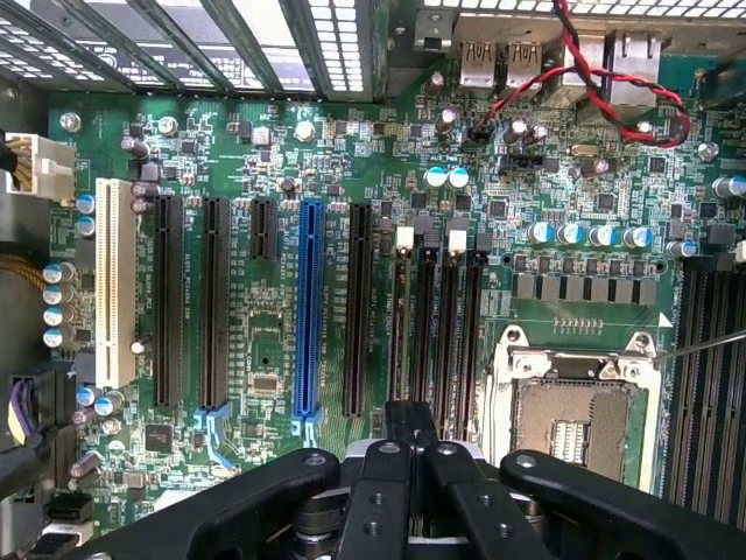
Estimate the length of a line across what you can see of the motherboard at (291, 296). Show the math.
Real size: about 26.5 cm
Opposite edges: (75, 311), (681, 269)
Size in pixels = sqrt((681 - 75)^2 + (311 - 269)^2) = 607 px
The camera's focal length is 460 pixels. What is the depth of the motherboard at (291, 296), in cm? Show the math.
Distance from the camera = focal length * real size / size in pixels = 460 * 26.5 / 607 = 20.1 cm
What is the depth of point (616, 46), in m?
0.16
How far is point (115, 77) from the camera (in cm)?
17.9
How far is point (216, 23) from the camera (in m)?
0.13
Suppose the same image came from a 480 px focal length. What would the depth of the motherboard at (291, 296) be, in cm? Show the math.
Distance from the camera = focal length * real size / size in pixels = 480 * 26.5 / 607 = 21.0 cm
